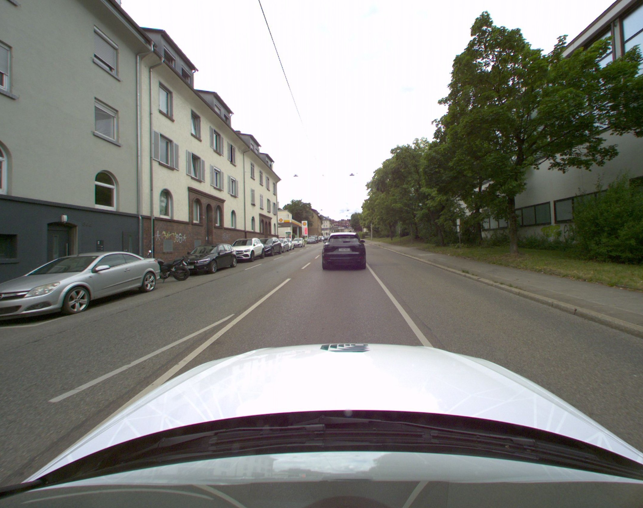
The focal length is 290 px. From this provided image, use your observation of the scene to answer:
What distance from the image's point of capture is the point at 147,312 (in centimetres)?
688

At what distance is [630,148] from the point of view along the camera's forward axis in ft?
37.5

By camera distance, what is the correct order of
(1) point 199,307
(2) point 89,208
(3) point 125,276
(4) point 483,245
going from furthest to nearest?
(4) point 483,245 > (2) point 89,208 > (3) point 125,276 > (1) point 199,307

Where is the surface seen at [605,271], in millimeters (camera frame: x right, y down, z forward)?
(7780, 479, 7526)

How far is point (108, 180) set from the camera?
15.8 meters

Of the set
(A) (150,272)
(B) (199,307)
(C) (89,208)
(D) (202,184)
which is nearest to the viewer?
(B) (199,307)

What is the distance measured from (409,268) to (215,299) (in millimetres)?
8352

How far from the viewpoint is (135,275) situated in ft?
30.6

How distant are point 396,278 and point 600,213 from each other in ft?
24.2

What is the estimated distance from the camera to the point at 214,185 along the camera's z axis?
2459 centimetres

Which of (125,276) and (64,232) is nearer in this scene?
(125,276)

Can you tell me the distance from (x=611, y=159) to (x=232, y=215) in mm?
27609

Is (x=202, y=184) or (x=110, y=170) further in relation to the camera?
(x=202, y=184)

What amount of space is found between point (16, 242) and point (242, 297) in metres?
8.33

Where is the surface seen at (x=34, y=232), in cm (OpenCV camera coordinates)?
(-967, -74, 1050)

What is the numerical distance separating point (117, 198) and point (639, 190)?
21.2m

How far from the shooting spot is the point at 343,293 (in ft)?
25.0

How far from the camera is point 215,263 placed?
1470 centimetres

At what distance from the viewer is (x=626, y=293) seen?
586 cm

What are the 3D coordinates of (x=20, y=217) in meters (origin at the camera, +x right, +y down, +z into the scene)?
(-9.73, -1.21, 10.08)

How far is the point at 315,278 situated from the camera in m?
10.3

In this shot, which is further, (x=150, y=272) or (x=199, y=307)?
(x=150, y=272)

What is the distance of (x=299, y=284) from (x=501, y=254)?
32.6 ft
